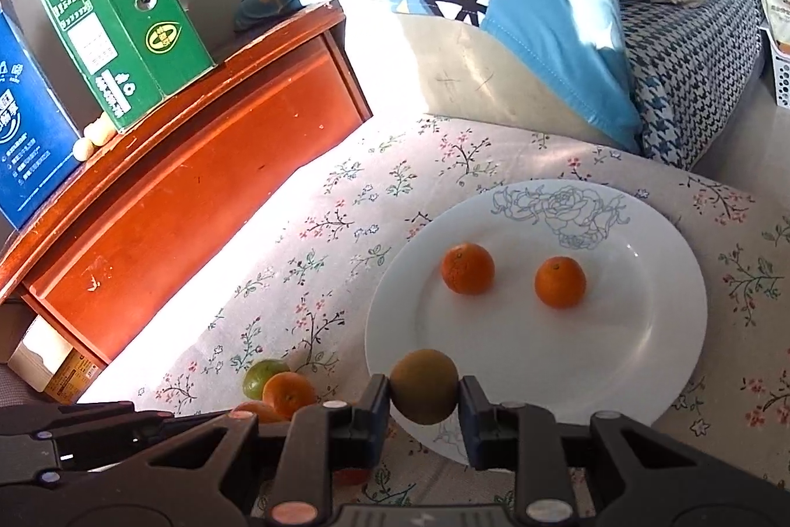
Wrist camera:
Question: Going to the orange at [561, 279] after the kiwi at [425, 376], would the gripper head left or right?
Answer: right

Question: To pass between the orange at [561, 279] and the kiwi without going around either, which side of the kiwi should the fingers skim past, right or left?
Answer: right

